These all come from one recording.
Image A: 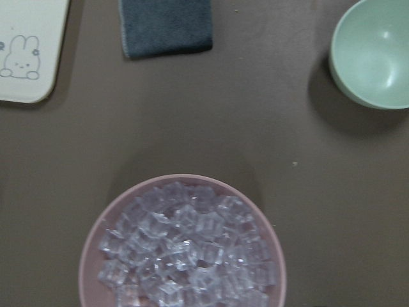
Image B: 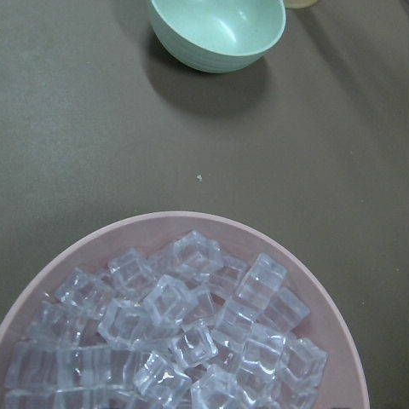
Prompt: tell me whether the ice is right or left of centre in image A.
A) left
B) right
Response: A) left

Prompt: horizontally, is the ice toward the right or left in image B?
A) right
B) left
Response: B) left

